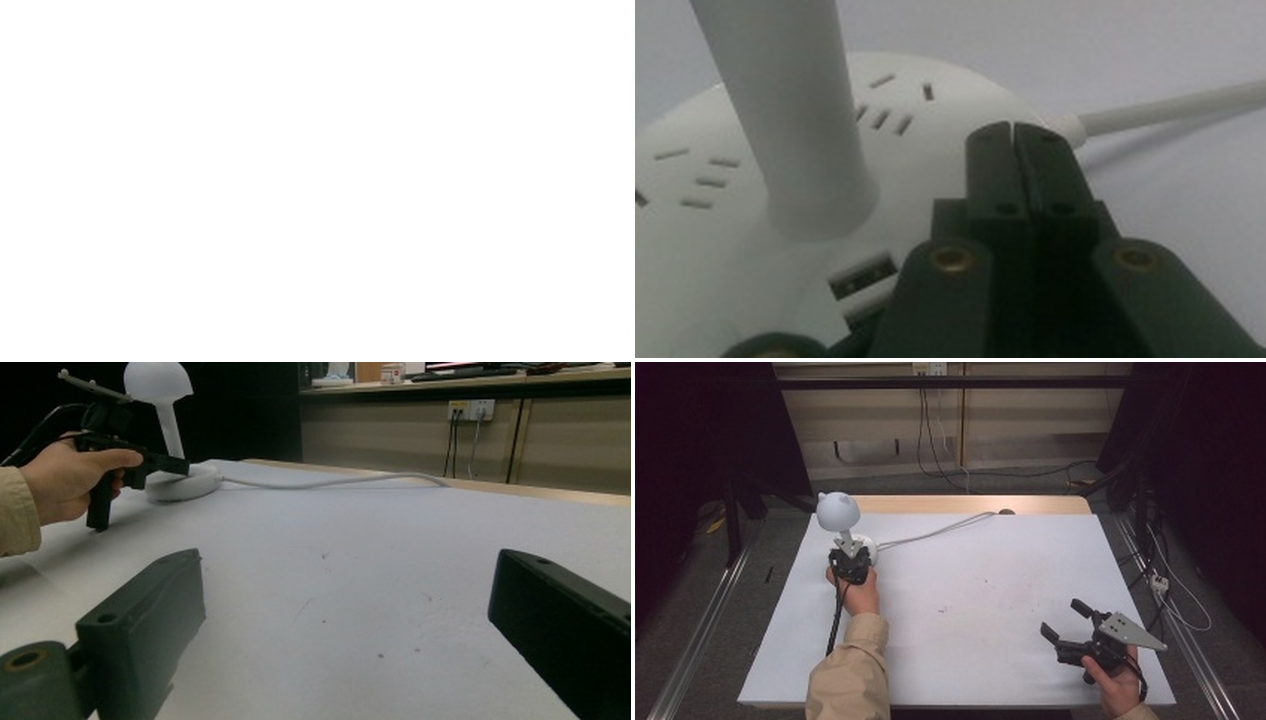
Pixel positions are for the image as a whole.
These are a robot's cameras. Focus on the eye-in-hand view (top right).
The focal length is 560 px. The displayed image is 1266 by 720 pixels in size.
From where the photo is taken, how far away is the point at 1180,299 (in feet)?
0.207

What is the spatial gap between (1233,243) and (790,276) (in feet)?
0.369

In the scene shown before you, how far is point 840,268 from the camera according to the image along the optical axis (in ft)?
0.369

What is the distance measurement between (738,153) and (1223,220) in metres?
0.129

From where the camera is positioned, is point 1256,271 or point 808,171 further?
point 1256,271

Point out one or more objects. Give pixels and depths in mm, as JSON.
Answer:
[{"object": "straight stem", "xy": [751, 22], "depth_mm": 82}]

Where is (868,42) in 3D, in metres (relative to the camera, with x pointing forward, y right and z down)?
(0.217, -0.032, -0.054)

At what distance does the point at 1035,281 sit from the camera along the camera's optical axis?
80mm

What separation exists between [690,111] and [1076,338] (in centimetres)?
11.6

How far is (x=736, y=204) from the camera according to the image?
4.90 inches

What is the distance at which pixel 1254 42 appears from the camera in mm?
206

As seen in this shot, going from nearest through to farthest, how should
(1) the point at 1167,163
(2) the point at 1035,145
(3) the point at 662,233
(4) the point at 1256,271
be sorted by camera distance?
(2) the point at 1035,145 < (3) the point at 662,233 < (4) the point at 1256,271 < (1) the point at 1167,163

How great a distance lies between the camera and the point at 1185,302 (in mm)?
63

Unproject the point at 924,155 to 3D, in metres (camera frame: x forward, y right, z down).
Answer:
(0.133, -0.006, -0.006)

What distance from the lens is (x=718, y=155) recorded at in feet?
0.444

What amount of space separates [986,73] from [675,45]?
0.416ft

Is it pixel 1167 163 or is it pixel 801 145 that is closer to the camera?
pixel 801 145

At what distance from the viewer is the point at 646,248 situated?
0.384 feet
